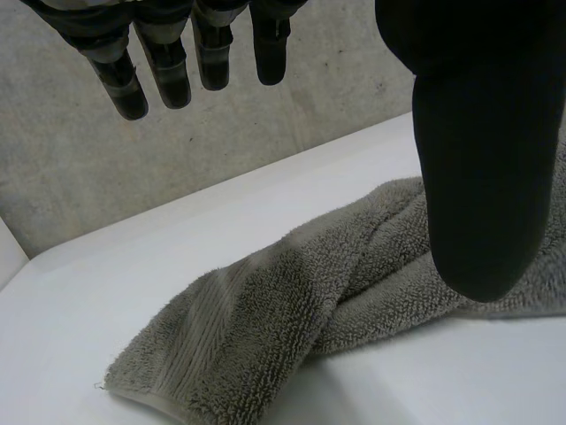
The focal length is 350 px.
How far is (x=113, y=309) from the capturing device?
39.4cm

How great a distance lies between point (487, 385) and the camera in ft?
0.571

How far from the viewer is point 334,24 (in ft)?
2.268

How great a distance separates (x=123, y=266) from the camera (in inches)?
19.06

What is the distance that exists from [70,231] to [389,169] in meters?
0.590

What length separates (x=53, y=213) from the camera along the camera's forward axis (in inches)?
25.20

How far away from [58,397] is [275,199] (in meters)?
0.364

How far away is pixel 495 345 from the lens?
0.633 feet

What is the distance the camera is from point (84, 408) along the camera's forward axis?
27.0 centimetres

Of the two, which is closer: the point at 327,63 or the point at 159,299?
the point at 159,299

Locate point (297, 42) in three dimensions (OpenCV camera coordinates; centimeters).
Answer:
(2.7, -34.2, 68.1)

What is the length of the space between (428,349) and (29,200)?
69.6cm

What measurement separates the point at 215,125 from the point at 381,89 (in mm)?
372

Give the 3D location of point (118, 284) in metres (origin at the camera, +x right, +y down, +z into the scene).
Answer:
(-0.212, 0.089, 0.442)

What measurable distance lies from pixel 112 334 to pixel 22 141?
1.462 ft

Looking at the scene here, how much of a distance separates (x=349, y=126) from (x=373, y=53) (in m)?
0.157

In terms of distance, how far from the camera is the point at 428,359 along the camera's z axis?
0.197 m

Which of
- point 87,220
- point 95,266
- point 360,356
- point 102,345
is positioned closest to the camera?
point 360,356

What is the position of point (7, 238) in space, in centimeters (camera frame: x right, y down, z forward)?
(-48.0, 4.0, 59.7)

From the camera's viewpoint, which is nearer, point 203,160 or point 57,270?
point 57,270

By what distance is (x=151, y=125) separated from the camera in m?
0.648

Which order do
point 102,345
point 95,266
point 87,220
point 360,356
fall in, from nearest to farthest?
point 360,356 → point 102,345 → point 95,266 → point 87,220

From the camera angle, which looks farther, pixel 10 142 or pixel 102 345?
pixel 10 142
